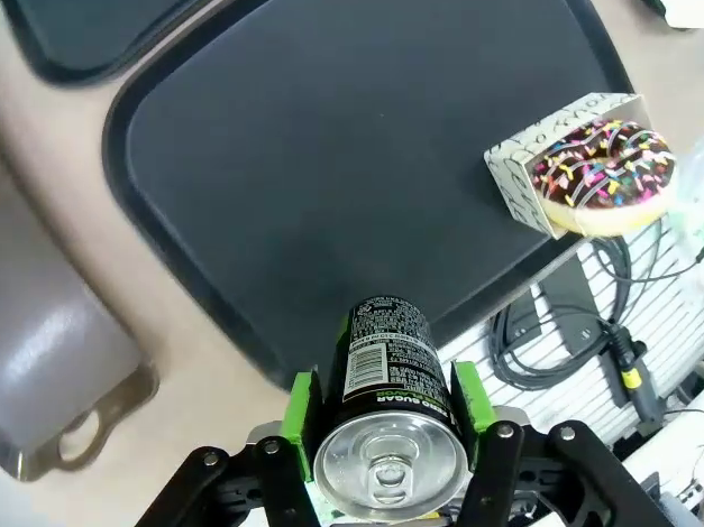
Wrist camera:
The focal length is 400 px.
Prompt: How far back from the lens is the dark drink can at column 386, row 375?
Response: 4.8 in

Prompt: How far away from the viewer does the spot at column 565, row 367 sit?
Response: 19.8 in

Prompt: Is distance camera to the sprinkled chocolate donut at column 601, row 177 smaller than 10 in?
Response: yes

